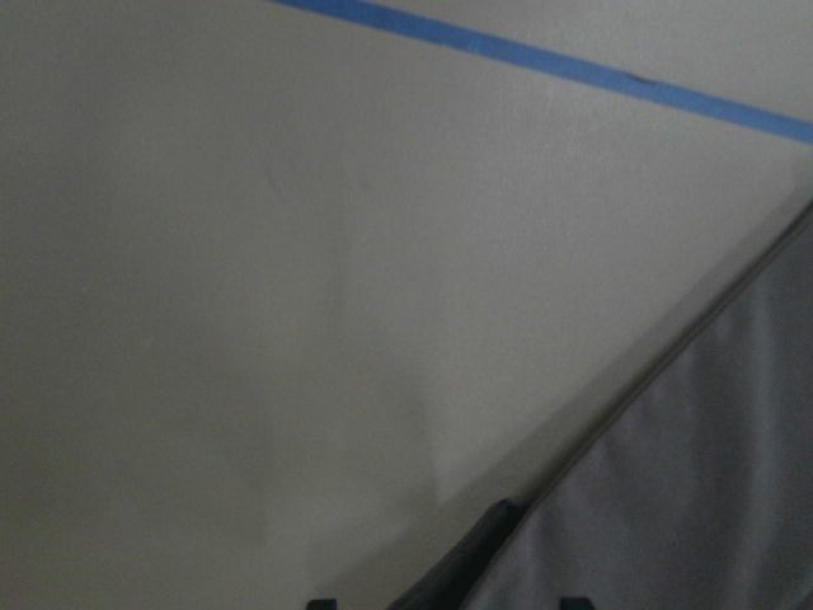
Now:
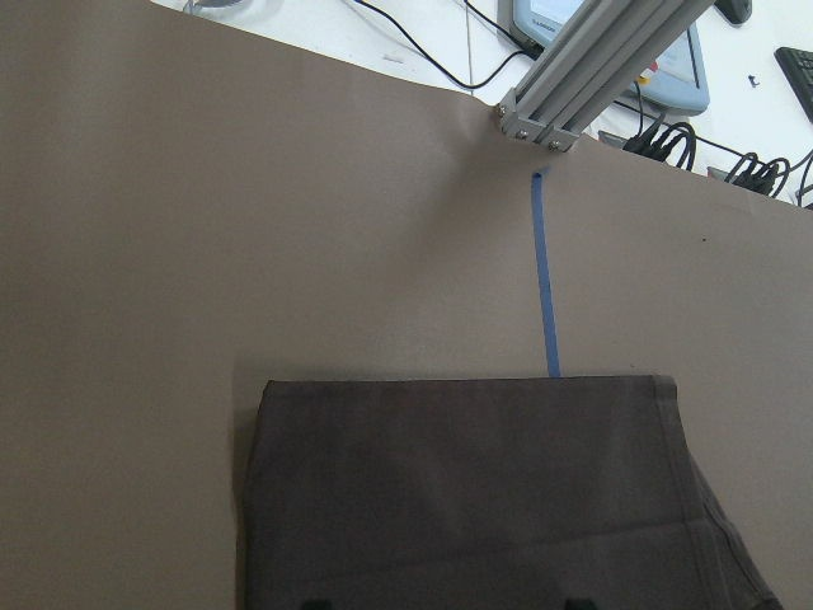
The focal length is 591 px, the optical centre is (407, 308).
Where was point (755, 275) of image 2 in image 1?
out of view
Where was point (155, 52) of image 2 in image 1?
out of view
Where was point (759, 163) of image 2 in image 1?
out of view
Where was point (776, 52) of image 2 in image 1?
out of view
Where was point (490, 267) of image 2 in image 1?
out of view
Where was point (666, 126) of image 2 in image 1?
out of view
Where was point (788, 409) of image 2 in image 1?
out of view
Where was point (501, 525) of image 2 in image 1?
out of view
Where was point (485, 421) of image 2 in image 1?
out of view
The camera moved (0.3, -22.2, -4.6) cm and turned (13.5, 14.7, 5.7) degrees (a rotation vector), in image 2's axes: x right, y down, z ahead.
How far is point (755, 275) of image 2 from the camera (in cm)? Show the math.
In image 1: out of view, so can't triangulate
Depth ~ 56.1 cm
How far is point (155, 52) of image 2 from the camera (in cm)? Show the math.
In image 1: out of view, so can't triangulate
Depth ~ 39.4 cm
